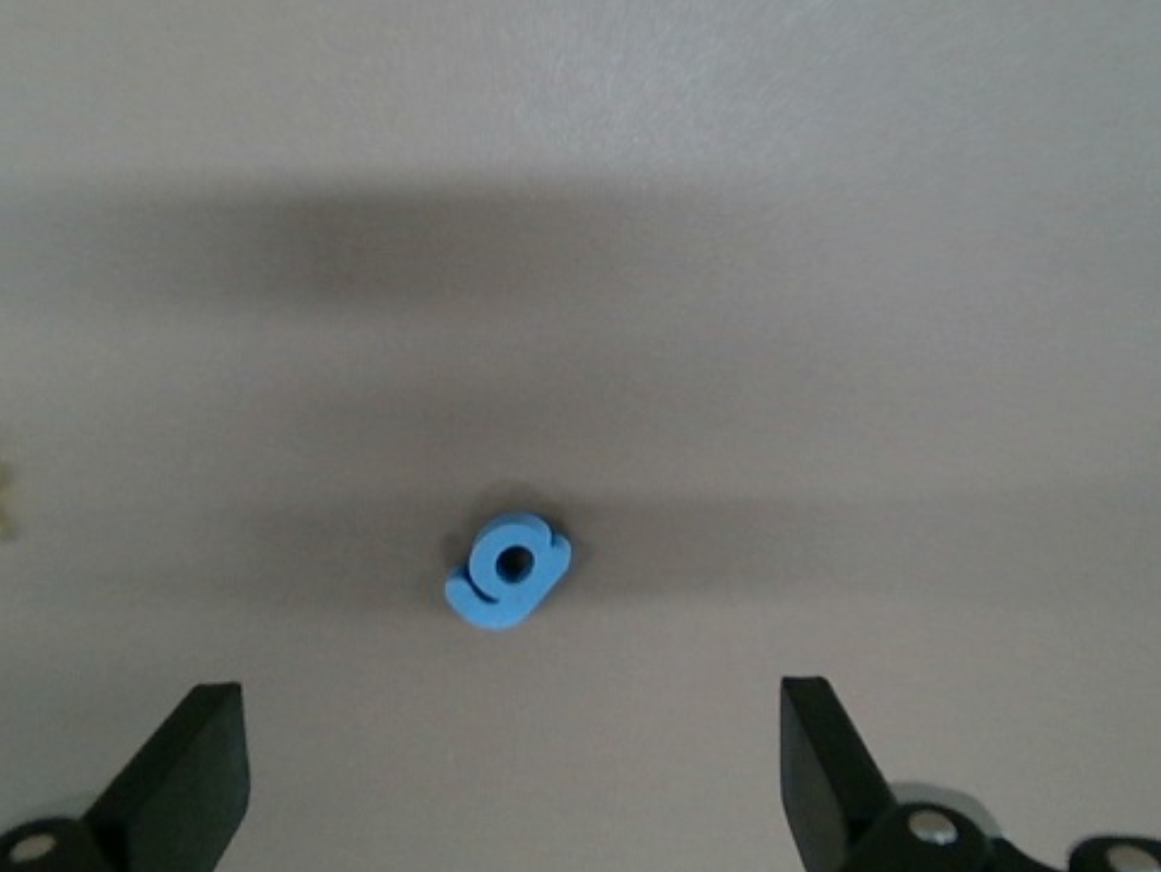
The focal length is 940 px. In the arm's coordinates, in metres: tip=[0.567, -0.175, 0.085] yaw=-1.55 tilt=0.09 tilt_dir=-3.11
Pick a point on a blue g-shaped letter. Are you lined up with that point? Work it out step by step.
Blue g-shaped letter: pixel (509, 569)
Where the gripper would land: (528, 526)
Error right in the picture: about -0.006 m
Error up in the picture: about -0.015 m
Picture right, in the arm's axes = (cos(yaw), sin(yaw)) = (cos(-1.55), sin(-1.55)) = (0.021, -1.000)
Picture up, in the arm's axes = (-sin(yaw), cos(yaw)) = (1.000, 0.021)
Move = error right * picture right + error up * picture up = -0.006 * (0.021, -1.000) + (-0.015) * (1.000, 0.021) = (-0.015, 0.006) m
New position = tip + move = (0.567, -0.175) + (-0.015, 0.006) = (0.552, -0.169) m
Length of the move = sqrt((-0.015)^2 + 0.006^2) = 0.016 m
Lined up (within 0.02 m)? 0.016 < 0.02, so yes
